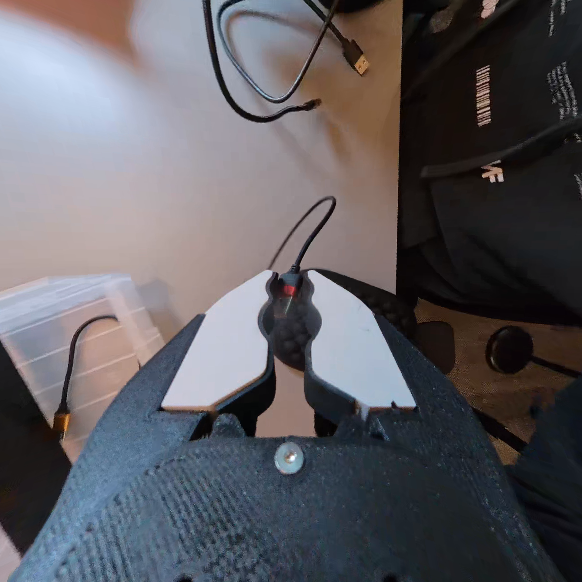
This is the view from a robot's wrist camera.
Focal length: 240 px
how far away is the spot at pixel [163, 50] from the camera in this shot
Around 25.1 cm.

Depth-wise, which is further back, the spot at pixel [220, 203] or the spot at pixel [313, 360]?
It's the spot at pixel [220, 203].

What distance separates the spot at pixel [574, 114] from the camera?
Around 18.3 cm.

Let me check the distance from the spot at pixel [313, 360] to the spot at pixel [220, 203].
25.0 cm or so.

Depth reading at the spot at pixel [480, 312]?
The spot at pixel [480, 312] sits about 41.4 cm away.

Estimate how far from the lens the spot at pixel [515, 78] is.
I'd estimate 21.3 cm.

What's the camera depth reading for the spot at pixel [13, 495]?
21.3 cm from the camera.

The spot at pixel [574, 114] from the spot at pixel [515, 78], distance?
~6.4 cm

